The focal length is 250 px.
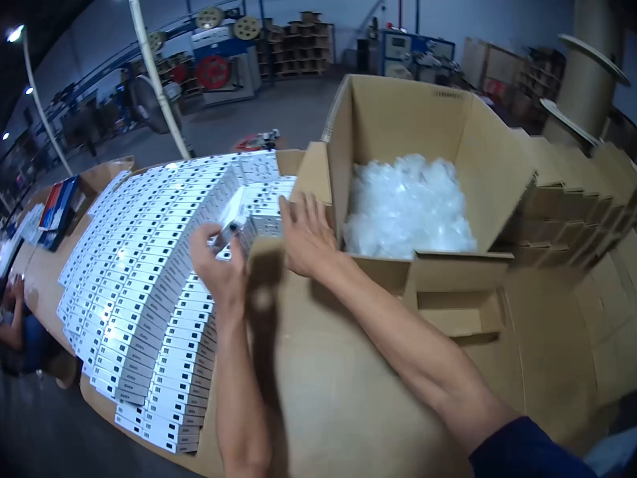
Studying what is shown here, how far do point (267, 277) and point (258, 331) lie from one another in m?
0.138

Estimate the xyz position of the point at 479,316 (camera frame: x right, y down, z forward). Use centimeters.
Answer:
(37.5, 18.2, 46.2)

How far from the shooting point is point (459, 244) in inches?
18.47

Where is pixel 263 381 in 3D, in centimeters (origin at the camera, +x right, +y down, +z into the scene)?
(-11.5, 29.4, 43.7)

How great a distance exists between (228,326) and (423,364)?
264mm

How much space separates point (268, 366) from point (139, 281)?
0.318 meters

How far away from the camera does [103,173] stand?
810 mm

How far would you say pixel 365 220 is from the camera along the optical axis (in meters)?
0.512

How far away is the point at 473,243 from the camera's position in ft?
1.421

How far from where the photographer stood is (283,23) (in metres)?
4.048

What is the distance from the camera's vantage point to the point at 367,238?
0.486 metres

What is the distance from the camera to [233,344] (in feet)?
1.033

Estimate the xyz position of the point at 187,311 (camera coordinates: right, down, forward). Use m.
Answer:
(-0.273, 0.151, 0.445)

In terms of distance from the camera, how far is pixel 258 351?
0.473 meters

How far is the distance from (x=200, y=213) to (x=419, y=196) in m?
0.497

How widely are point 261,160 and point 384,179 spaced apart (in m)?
0.329

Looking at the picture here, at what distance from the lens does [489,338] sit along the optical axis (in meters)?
0.381

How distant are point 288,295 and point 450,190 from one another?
0.470 meters
